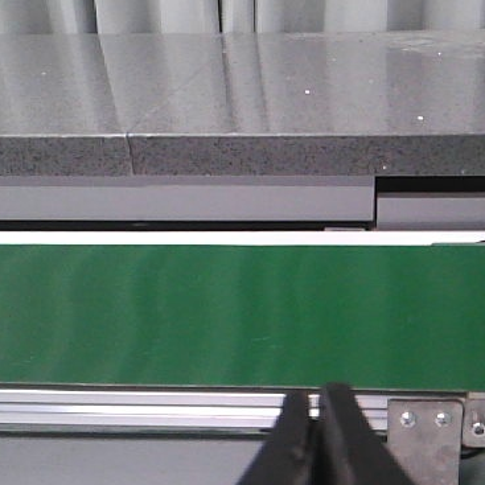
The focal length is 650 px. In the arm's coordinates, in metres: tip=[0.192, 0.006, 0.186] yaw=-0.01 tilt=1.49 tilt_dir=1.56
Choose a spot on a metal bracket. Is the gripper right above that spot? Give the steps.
Metal bracket: at (423, 427)
Going straight down, the gripper lands: below the picture
Gap right in the picture ≈ 0.046 m
Gap up in the picture ≈ 0.145 m
Picture right, in the arm's axes = (cos(yaw), sin(yaw)) = (cos(-0.01), sin(-0.01)) = (1.000, -0.010)
Picture up, in the arm's axes = (-sin(yaw), cos(yaw)) = (0.010, 1.000)
Move = gap right · picture right + gap up · picture up = 0.046 · (1.000, -0.010) + 0.145 · (0.010, 1.000) = (0.047, 0.145) m
Target = tip + move = (0.192, 0.006) + (0.047, 0.145) = (0.239, 0.151) m
Distance to move = √(0.047² + 0.145²) = 0.152 m
Lined up (within 0.02 m)? 0.152 ≥ 0.02, so no
